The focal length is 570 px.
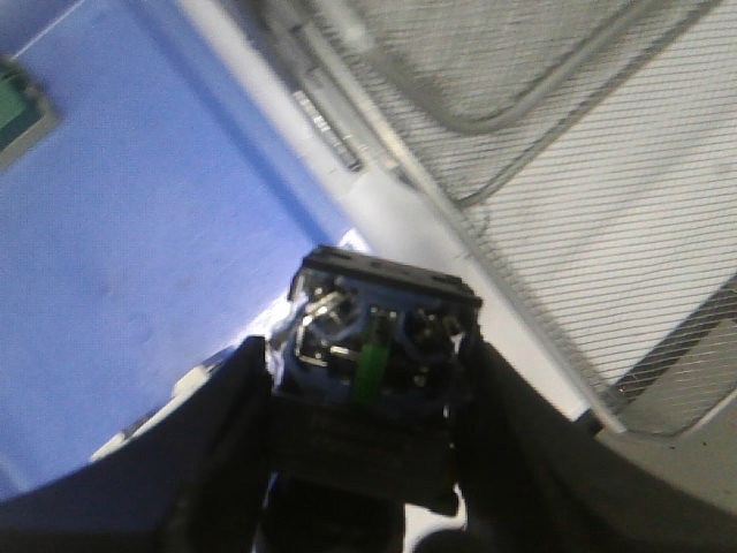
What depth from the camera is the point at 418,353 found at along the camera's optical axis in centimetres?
10.6

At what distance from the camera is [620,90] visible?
32.8cm

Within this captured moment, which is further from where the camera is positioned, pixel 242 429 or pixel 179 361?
pixel 179 361

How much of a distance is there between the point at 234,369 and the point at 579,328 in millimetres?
266

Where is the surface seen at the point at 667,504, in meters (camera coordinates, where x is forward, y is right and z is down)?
(0.068, 0.035, 0.030)

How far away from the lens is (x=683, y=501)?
0.069m

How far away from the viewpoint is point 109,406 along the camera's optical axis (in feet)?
1.056

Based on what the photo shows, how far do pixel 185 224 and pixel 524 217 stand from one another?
0.194 metres

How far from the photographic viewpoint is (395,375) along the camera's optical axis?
10.6 cm

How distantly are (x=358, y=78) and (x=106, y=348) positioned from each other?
21.9cm

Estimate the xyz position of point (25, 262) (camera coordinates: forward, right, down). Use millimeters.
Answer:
(324, -194, 5)

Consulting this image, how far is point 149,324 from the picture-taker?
1.060 ft

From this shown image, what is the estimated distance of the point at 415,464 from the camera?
0.342ft

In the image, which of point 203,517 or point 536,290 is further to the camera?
point 536,290

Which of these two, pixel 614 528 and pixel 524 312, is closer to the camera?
pixel 614 528

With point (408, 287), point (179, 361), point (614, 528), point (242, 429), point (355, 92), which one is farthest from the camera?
point (179, 361)

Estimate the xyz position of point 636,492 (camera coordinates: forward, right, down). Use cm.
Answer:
(7.0, 3.2, 2.9)

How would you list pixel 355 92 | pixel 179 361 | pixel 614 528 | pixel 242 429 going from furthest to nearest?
pixel 179 361
pixel 355 92
pixel 242 429
pixel 614 528

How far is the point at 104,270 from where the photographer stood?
324 mm

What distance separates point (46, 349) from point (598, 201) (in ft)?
1.063

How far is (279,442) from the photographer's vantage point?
0.106 m

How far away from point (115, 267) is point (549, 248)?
24.8 centimetres

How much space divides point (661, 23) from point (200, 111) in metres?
0.264
